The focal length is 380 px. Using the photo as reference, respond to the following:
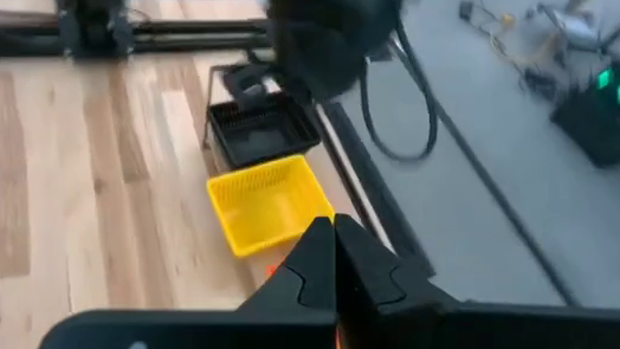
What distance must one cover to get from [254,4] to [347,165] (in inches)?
19.70

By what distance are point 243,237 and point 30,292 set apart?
283 mm

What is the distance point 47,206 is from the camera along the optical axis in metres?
0.53

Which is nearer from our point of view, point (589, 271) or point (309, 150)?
point (309, 150)

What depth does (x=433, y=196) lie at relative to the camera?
1962mm

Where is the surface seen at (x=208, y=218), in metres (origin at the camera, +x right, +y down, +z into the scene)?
(-0.161, 0.069, 0.600)

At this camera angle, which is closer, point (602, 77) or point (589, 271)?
point (589, 271)

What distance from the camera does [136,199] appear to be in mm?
580

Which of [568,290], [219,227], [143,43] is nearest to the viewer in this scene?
[219,227]

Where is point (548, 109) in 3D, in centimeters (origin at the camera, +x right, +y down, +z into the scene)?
(166.5, -45.7, 273.2)

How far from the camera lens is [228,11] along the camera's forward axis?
0.89 m

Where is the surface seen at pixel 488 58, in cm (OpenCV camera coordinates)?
(132.7, -86.8, 289.4)

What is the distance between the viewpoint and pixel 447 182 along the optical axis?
2.05m

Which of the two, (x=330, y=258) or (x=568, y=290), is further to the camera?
(x=568, y=290)

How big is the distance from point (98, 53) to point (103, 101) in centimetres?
10.9

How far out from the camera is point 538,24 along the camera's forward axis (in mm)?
3440

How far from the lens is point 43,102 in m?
0.62

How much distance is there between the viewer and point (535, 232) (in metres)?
2.04

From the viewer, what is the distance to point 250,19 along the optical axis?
879 mm

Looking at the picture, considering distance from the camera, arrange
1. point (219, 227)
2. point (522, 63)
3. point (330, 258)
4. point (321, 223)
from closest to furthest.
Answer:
1. point (330, 258)
2. point (321, 223)
3. point (219, 227)
4. point (522, 63)

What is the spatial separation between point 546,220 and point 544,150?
56.3 cm

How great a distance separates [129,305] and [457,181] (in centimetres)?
188.4

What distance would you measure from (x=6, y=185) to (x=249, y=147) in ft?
1.19
